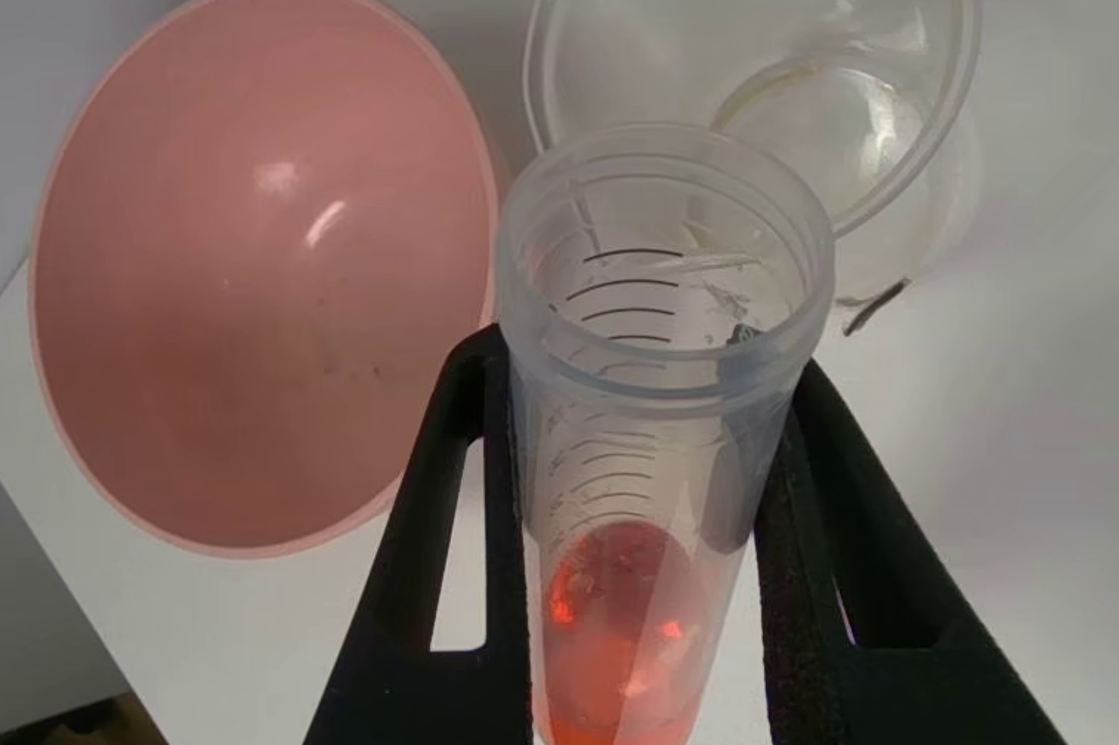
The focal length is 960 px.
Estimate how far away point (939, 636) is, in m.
0.078
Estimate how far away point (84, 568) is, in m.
0.363
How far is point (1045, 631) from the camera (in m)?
0.241
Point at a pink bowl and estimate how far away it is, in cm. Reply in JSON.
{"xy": [260, 291], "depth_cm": 31.7}
